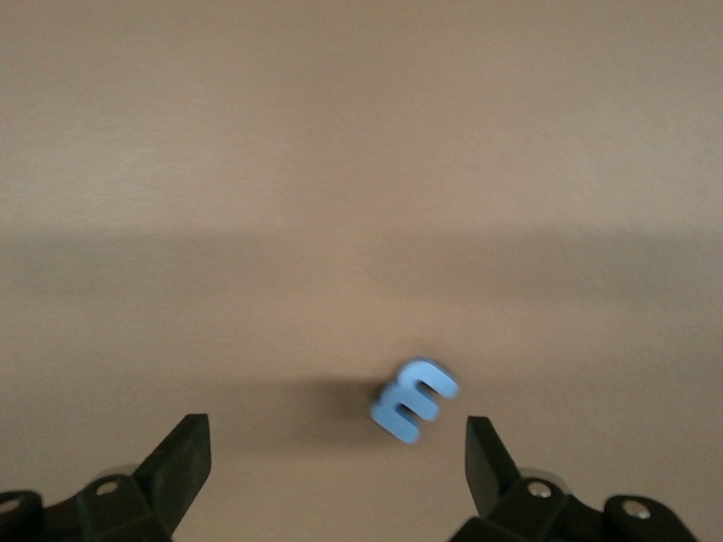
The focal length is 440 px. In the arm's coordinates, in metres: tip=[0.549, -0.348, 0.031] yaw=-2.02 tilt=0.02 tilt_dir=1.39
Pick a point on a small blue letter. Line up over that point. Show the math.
Small blue letter: pixel (400, 394)
Where the gripper would land: (344, 401)
Error right in the image: about 0.026 m
Error up in the image: about 0.006 m
Image right, in the arm's axes = (cos(yaw), sin(yaw)) = (cos(-2.02), sin(-2.02)) = (-0.434, -0.901)
Image up, in the arm's axes = (-sin(yaw), cos(yaw)) = (0.901, -0.434)
Move = error right * image right + error up * image up = 0.026 * (-0.434, -0.901) + 0.006 * (0.901, -0.434) = (-0.006, -0.026) m
Goal = tip + move = (0.549, -0.348) + (-0.006, -0.026) = (0.543, -0.374) m
Distance to move = sqrt((-0.006)^2 + (-0.026)^2) = 0.027 m
Lined up already (within 0.02 m)? 0.027 >= 0.02, so no
